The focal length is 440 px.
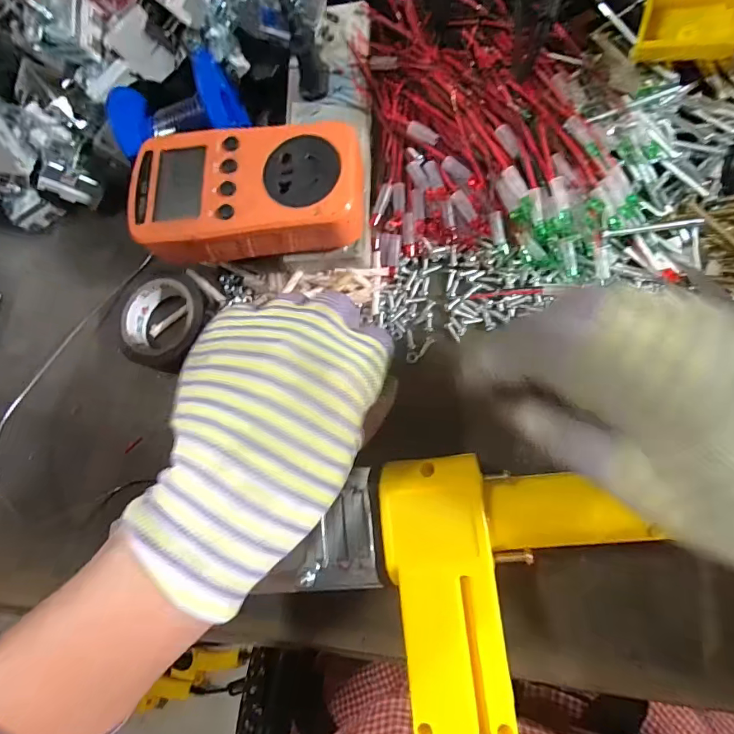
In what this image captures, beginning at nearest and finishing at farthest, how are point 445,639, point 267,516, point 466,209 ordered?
point 267,516 → point 445,639 → point 466,209

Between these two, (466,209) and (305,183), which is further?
(466,209)

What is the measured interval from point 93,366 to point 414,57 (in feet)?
0.940

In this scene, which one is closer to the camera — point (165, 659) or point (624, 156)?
point (165, 659)

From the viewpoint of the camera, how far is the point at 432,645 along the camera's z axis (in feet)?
0.619

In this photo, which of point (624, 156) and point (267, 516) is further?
point (624, 156)

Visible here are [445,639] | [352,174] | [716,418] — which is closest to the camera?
[716,418]

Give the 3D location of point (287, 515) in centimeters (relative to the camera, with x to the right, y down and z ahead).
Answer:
(-3.1, 5.8, 17.0)

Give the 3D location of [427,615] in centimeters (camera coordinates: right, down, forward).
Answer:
(2.7, 10.9, 19.2)

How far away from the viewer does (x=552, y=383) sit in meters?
0.148

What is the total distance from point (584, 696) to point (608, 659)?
0.297 ft

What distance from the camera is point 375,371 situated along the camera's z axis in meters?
0.180

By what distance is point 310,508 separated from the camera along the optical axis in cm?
17.8

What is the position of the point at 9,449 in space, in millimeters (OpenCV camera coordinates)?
(-224, 52, 273)

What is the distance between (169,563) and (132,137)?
0.807 ft

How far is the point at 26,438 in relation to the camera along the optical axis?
0.916 ft

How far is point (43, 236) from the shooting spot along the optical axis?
0.324 metres

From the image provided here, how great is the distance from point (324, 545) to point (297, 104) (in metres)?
0.268

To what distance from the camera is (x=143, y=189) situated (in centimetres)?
24.2

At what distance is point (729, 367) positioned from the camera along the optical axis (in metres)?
0.124

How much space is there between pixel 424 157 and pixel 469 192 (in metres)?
0.036

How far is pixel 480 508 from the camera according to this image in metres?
0.195

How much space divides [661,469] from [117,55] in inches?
14.56
